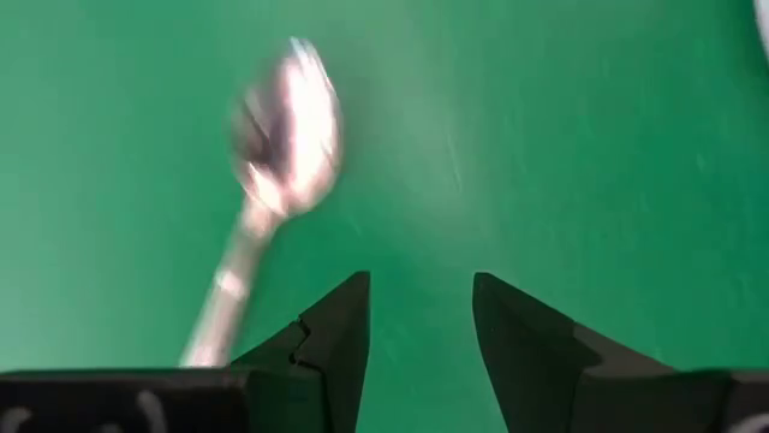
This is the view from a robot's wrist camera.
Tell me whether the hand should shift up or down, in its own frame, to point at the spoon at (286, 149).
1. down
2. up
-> 2
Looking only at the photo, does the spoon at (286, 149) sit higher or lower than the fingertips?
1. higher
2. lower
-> 1
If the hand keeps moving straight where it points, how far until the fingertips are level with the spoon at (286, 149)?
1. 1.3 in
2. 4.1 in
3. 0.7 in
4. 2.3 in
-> 2
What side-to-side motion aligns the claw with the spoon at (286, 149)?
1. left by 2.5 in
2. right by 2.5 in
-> 1
